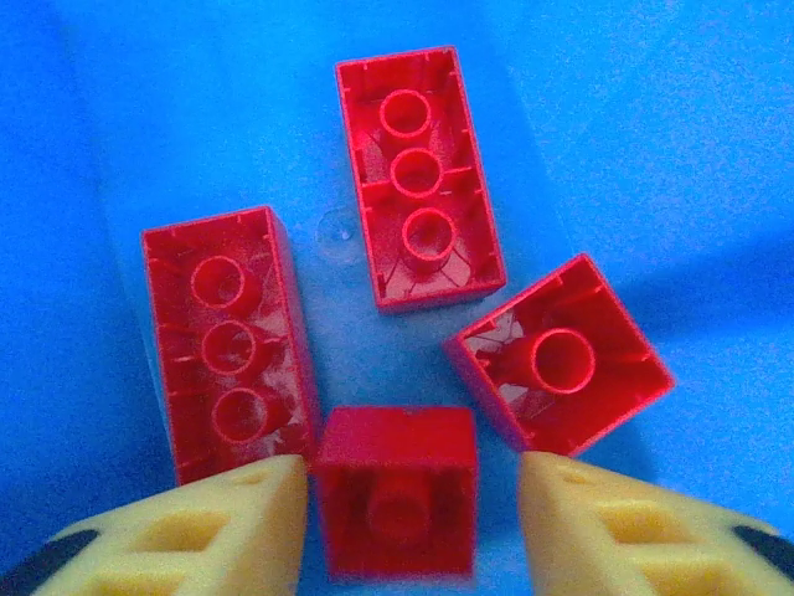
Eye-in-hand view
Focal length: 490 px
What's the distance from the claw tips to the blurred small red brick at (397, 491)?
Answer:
0.7 cm
